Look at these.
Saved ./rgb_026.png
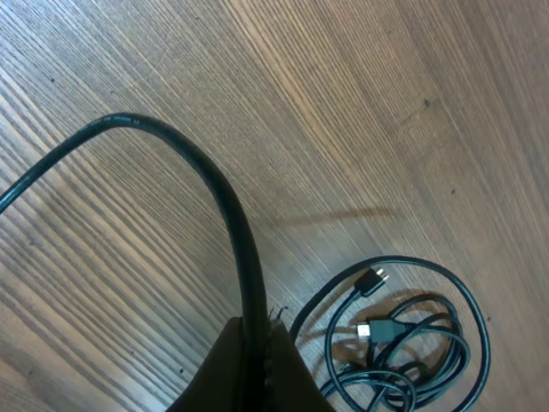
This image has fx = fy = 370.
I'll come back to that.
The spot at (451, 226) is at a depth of 332 millimeters.
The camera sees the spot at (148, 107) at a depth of 225 millimeters.
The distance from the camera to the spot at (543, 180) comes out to 350 millimeters.
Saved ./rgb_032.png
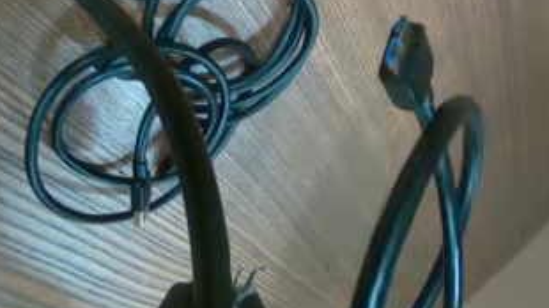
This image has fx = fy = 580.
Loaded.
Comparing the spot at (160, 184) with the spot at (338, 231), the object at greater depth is the spot at (338, 231).
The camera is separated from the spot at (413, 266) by 702 millimeters.
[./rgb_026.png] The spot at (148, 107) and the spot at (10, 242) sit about 120 millimeters from each other.
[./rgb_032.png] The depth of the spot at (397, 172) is 539 millimeters.
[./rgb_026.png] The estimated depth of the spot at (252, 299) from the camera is 88 millimeters.
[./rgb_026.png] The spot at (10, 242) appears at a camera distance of 222 millimeters.
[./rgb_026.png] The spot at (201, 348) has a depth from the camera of 288 millimeters.
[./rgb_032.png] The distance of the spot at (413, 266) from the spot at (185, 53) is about 505 millimeters.
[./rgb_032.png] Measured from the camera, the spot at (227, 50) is 324 millimeters away.
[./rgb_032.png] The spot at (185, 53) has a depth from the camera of 276 millimeters.
